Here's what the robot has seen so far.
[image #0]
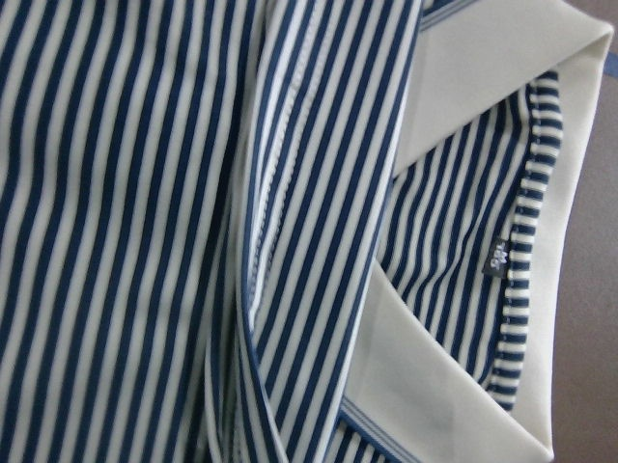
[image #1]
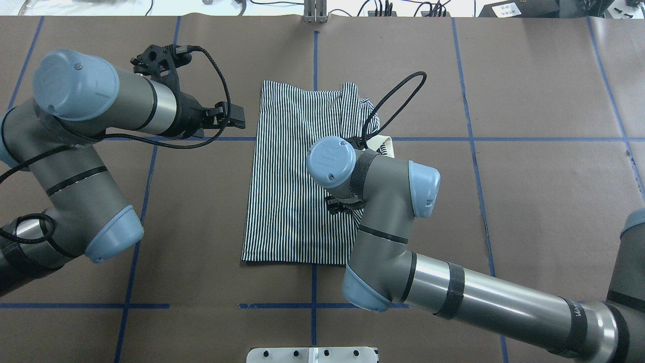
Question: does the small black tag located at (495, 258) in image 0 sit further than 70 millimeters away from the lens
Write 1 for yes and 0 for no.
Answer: 1

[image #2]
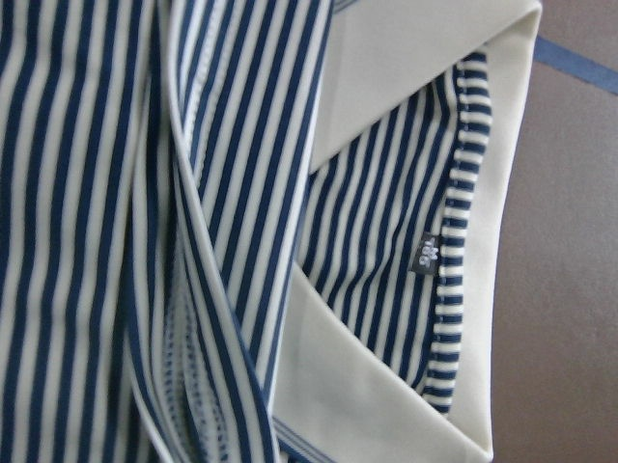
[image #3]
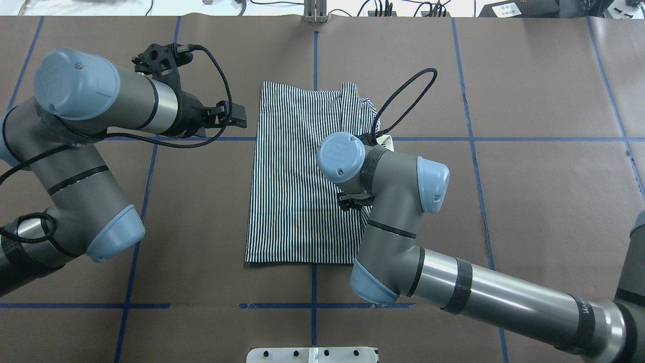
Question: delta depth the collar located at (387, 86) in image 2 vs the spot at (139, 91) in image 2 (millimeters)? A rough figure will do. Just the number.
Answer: 23

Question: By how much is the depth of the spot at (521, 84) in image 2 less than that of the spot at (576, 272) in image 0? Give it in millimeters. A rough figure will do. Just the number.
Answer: 30

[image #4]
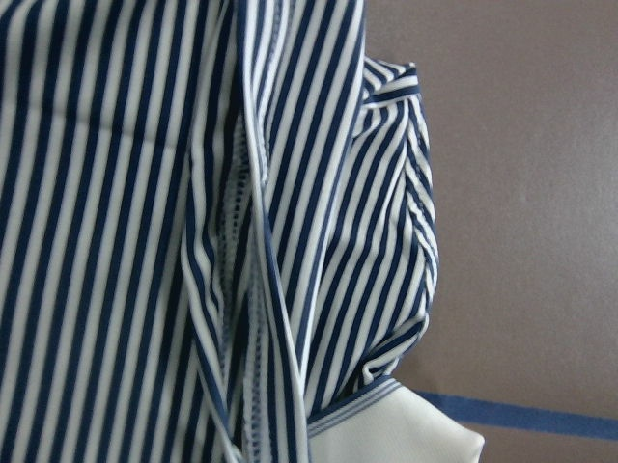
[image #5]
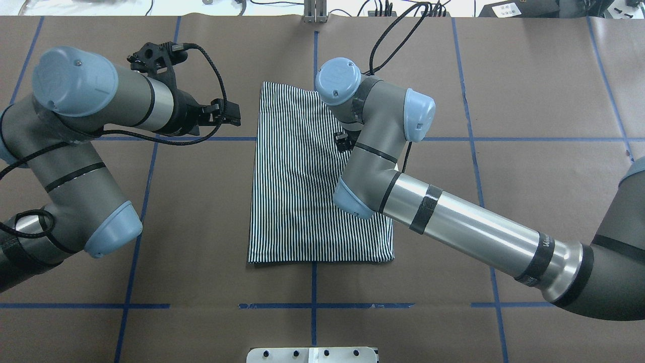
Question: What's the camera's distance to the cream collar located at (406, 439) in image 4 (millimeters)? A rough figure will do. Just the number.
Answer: 150

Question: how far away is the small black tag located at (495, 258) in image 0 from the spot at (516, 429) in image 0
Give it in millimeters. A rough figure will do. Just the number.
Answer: 63

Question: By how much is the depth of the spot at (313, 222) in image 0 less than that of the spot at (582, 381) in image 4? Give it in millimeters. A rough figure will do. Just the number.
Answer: 62

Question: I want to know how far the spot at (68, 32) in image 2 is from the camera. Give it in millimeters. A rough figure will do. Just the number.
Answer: 116

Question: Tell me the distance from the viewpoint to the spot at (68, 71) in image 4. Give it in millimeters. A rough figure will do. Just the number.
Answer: 127

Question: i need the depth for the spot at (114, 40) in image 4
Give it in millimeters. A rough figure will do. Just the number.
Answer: 130

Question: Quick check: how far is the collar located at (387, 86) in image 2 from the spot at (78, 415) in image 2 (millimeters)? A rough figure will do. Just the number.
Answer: 134

